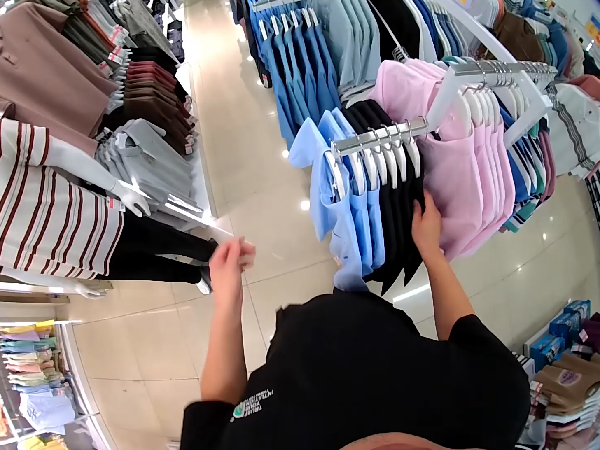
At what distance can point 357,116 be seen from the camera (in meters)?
0.612

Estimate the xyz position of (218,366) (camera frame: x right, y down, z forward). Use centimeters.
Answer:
(-15.2, 27.2, 41.3)

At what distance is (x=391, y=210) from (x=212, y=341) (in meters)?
0.467

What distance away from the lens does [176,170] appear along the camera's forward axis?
141.7 cm

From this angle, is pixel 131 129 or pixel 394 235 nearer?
pixel 394 235

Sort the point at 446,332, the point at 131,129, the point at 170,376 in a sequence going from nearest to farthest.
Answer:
the point at 446,332 → the point at 131,129 → the point at 170,376

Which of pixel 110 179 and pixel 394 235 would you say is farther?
pixel 110 179

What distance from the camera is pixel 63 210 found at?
1.653 ft

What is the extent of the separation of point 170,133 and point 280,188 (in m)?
0.868

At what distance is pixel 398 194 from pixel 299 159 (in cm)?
43.8

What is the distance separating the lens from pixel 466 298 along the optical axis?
1.418ft

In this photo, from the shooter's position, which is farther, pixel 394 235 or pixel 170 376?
pixel 170 376

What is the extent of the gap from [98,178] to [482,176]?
109.0 centimetres

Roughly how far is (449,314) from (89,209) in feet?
3.439

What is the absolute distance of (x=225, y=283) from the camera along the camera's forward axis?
0.453 metres

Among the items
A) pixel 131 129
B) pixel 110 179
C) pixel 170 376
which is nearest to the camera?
pixel 110 179

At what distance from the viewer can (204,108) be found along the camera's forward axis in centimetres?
203.0

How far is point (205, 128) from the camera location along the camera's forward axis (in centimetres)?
197.7

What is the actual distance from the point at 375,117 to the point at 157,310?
191.7 cm

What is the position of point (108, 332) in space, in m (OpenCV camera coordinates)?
(-1.793, 1.024, 1.719)

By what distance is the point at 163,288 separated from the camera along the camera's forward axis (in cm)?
169.2

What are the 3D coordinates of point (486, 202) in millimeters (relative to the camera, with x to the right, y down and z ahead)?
(392, -48, 422)

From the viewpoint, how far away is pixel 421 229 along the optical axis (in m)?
0.534
